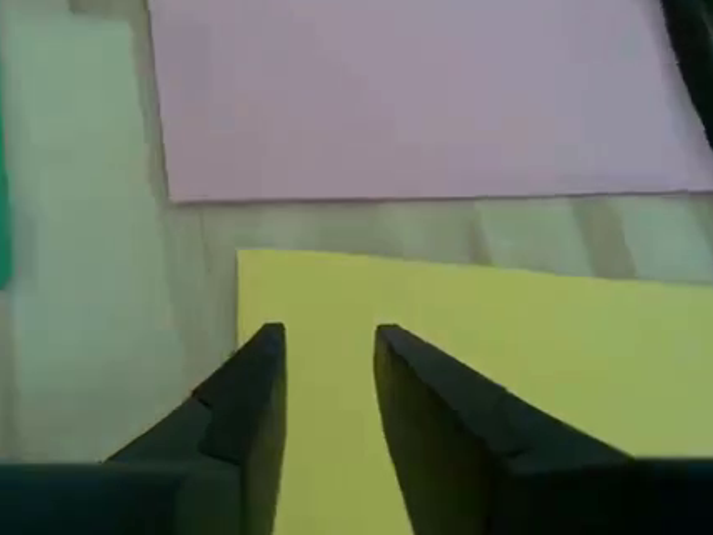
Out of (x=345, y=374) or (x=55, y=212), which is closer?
(x=55, y=212)

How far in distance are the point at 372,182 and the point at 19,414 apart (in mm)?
139

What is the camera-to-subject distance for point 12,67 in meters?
0.151

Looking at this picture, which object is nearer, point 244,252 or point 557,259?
point 244,252

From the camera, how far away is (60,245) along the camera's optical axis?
14.6 centimetres

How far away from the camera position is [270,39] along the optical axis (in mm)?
200

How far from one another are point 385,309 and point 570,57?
0.182 meters

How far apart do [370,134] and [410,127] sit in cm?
2.0

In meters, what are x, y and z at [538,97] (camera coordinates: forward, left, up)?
(0.268, -0.085, 0.080)

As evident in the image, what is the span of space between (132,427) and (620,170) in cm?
25.3

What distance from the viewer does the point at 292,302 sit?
0.177m

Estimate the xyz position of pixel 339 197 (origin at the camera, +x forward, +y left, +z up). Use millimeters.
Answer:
(196, 7, 25)

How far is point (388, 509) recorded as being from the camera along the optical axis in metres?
0.176

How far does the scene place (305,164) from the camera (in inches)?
7.62

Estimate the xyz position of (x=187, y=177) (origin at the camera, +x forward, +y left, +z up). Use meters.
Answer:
(0.169, 0.055, 0.029)

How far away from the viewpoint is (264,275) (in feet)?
0.573

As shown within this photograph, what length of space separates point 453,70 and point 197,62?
0.117m

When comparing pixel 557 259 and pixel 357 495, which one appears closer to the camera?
pixel 357 495

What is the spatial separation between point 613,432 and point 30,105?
0.806ft

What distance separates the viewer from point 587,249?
25.8 cm

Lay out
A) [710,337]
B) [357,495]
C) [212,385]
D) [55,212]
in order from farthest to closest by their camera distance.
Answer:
[710,337] → [357,495] → [55,212] → [212,385]

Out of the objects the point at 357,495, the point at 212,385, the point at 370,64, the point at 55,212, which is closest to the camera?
the point at 212,385

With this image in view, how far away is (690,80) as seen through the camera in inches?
13.26
